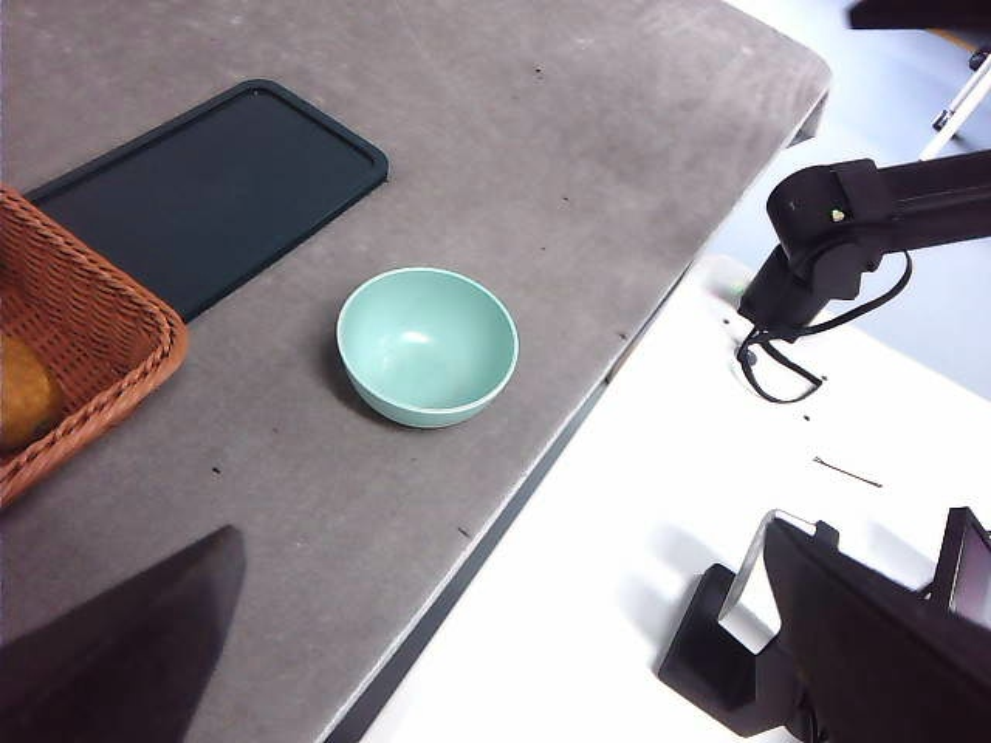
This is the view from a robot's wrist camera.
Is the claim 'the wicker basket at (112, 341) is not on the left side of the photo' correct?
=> no
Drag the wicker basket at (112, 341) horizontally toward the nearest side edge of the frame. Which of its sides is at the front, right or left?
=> left
